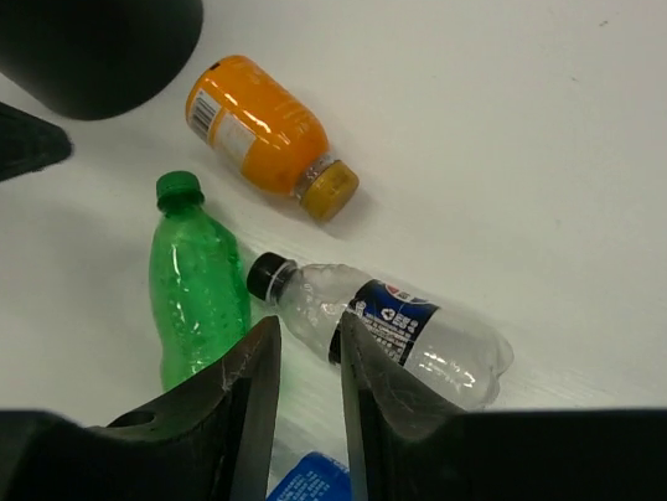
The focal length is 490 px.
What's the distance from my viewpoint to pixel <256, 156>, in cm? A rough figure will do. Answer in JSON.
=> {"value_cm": 31}
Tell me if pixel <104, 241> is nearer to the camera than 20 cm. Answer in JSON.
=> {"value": false}
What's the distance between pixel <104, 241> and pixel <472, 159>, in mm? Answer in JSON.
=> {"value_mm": 279}
